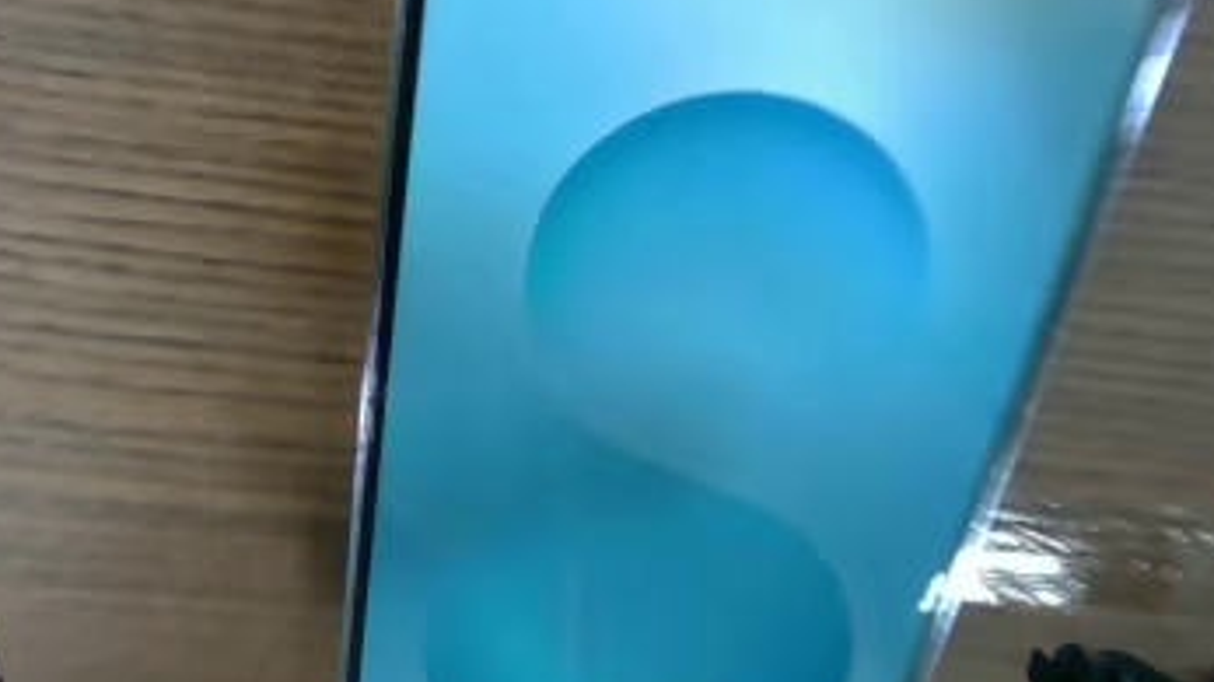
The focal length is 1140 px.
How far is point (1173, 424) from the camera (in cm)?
13.5
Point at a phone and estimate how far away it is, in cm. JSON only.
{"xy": [792, 19], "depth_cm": 10.5}
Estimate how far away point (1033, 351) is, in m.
0.12
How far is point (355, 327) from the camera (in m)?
0.13
